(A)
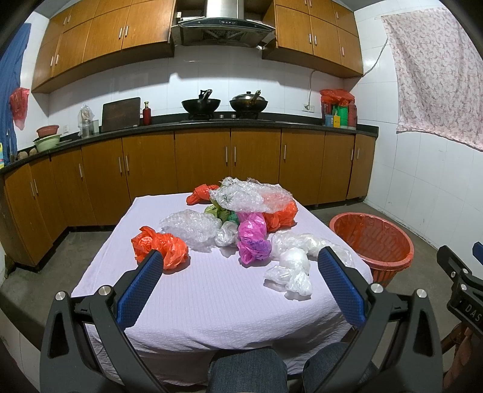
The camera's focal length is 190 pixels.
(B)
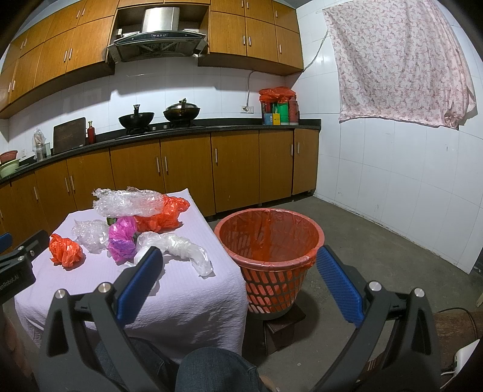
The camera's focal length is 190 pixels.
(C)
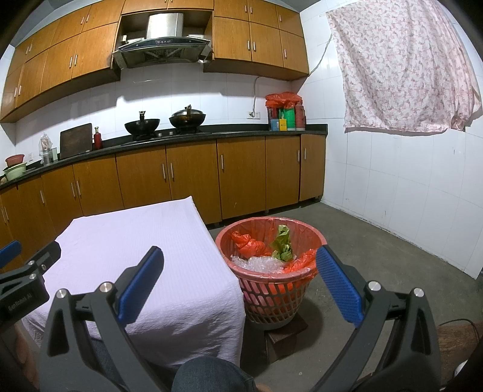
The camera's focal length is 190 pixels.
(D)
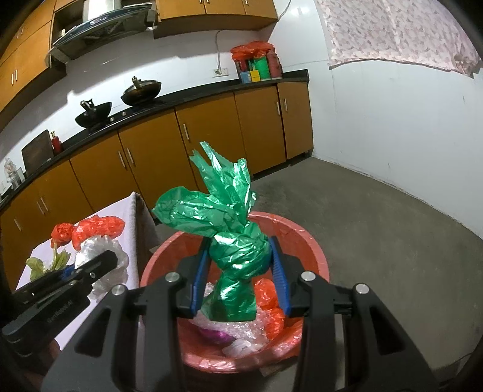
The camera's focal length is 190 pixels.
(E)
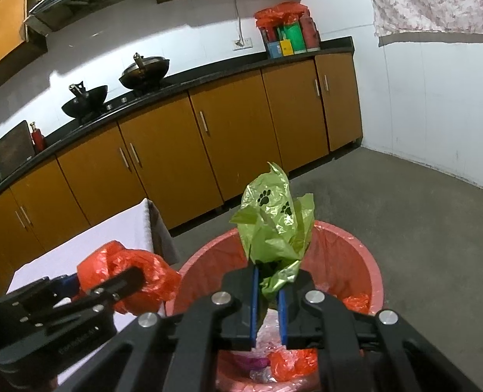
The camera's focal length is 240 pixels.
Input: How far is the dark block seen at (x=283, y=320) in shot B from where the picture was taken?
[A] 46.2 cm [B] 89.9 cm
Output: [A] 46.2 cm
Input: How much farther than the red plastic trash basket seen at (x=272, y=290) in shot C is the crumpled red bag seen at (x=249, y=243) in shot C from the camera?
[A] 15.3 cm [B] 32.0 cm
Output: [A] 15.3 cm
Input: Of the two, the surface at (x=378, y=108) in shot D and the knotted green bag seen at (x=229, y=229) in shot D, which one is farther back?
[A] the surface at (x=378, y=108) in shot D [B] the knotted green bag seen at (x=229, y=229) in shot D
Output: [A] the surface at (x=378, y=108) in shot D
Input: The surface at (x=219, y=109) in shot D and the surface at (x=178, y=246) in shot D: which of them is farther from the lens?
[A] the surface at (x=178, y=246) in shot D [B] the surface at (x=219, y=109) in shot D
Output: [B] the surface at (x=219, y=109) in shot D
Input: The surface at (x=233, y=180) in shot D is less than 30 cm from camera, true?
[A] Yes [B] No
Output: [A] Yes
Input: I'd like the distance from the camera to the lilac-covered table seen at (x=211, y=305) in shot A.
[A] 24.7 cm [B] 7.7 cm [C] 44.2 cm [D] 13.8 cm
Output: [A] 24.7 cm
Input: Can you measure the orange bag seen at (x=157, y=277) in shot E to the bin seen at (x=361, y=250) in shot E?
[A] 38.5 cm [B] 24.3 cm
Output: [B] 24.3 cm
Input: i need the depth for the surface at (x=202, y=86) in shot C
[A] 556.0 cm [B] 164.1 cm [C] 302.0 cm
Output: [B] 164.1 cm
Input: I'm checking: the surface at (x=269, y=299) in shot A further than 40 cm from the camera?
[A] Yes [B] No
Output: [B] No
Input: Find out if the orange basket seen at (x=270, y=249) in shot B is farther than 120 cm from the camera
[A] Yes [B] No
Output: [B] No
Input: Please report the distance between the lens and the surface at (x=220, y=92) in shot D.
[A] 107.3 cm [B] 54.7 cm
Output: [A] 107.3 cm
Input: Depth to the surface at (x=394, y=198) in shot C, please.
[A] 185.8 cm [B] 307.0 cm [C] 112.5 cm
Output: [C] 112.5 cm
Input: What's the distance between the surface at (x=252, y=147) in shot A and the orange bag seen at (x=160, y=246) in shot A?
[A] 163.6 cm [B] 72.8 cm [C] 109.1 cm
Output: [C] 109.1 cm
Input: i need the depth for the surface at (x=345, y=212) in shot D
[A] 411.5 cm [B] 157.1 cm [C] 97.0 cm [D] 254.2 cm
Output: [C] 97.0 cm
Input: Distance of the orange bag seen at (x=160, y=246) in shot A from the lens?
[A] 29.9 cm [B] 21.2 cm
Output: [A] 29.9 cm
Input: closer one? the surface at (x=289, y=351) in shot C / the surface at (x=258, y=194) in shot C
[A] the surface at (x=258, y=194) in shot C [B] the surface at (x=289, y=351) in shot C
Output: [B] the surface at (x=289, y=351) in shot C
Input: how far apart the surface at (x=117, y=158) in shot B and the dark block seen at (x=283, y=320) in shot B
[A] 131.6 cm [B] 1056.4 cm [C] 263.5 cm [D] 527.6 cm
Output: [A] 131.6 cm
